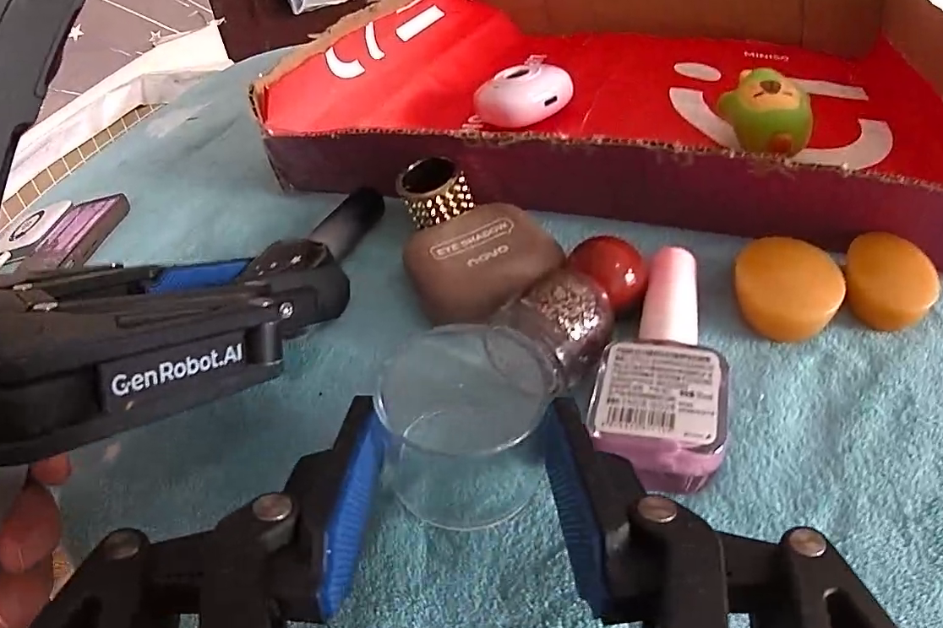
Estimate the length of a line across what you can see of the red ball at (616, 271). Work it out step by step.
Actual size ≈ 2.5 cm
Endpoints: (584, 239), (642, 296)
Size in pixels = √((642 − 584)² + (296 − 239)²) = 81 px
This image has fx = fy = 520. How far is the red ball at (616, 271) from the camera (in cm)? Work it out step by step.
Depth = focal length × actual size ÷ size in pixels = 520 × 2.5 ÷ 81 = 16.0 cm
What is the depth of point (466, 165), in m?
0.201
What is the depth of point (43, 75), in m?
0.071
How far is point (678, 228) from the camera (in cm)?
18.8
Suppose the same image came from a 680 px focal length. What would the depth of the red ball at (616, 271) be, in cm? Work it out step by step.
Depth = focal length × actual size ÷ size in pixels = 680 × 2.5 ÷ 81 = 21.0 cm
